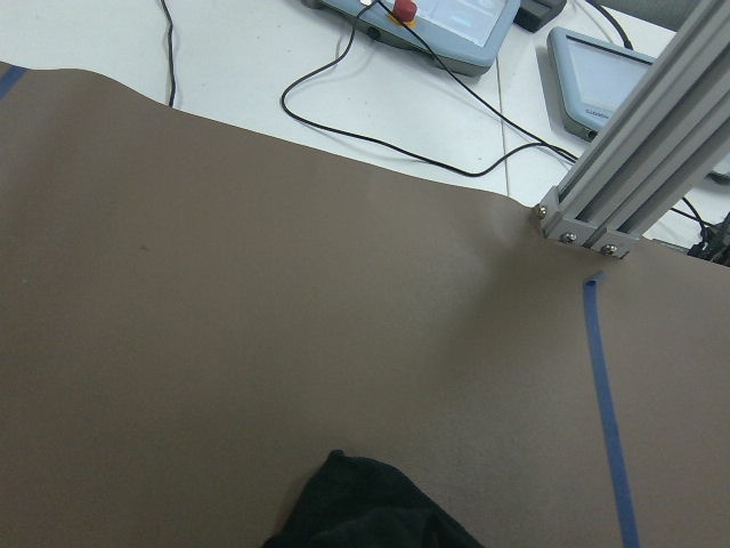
Of the two, point (134,233) and point (675,364), which is closest to the camera?
A) point (675,364)
B) point (134,233)
B
Quick one: point (505,105) or point (205,50), which is farther out from the camera?
A) point (205,50)
B) point (505,105)
B
What's the depth to point (45,532)?
A) 43.3 cm
B) 9.8 cm
C) 20.6 cm
C
How far does the camera sit from point (532,274)?
A) 20.8 cm
B) 35.3 cm
C) 12.3 cm
B
what depth is point (686,410) at
A) 66.2 cm
B) 15.8 cm
C) 32.3 cm
C
How much is the distance from point (532,274) to point (45,532)?
A) 18.2 cm
B) 48.2 cm
C) 11.2 cm
D) 29.6 cm
D
